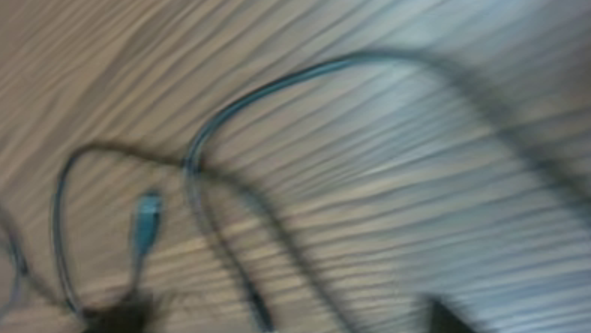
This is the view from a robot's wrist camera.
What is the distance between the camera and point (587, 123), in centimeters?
About 18.2 cm.

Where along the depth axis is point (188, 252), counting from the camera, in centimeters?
About 29.7 cm.

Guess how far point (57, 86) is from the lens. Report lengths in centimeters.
About 30.1 cm.

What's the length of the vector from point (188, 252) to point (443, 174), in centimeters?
About 16.2 cm.

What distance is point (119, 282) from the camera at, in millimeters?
About 336 mm.

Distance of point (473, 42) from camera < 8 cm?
No.

